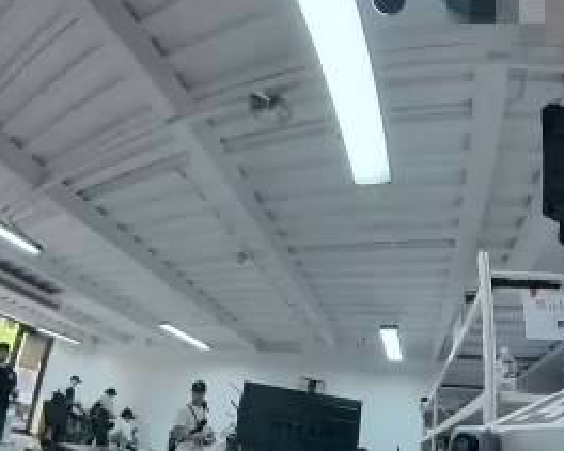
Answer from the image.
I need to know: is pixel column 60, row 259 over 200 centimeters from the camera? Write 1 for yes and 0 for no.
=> 1
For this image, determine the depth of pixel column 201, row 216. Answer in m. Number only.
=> 2.905
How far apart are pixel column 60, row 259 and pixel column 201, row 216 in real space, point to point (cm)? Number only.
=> 247.7
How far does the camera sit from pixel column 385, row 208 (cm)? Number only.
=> 251.9
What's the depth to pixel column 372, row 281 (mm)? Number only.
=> 3408
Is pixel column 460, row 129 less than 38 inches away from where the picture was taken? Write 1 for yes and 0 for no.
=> 0
